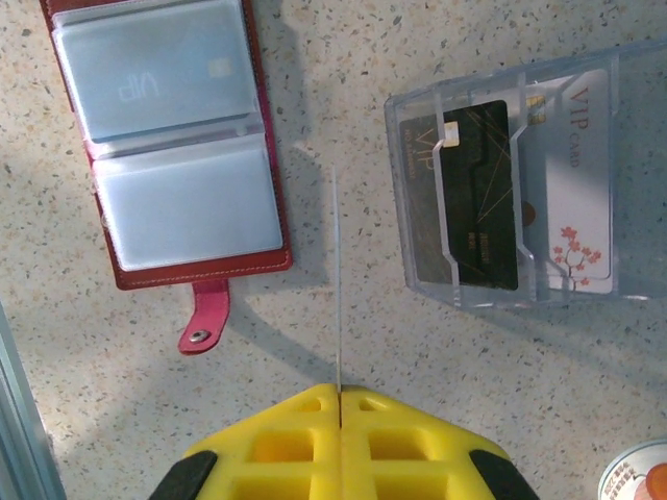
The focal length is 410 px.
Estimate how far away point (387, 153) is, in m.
0.22
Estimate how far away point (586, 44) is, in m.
0.20
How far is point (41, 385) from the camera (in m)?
0.26
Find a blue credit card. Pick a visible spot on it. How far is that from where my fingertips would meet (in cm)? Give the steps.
Where the fingertips would meet: pixel (341, 405), depth ≈ 9.3 cm
Blue credit card: pixel (147, 72), depth ≈ 20.4 cm
Forward = object depth - fingertip depth = 20.4 - 9.3 = 11.1 cm
Right of the fingertips ≈ -9.6 cm
Down from the fingertips ≈ -12.6 cm
Total distance = √(forward² + right² + down²) = √(11.1² + (-9.6)² + (-12.6)²) = 19.3 cm
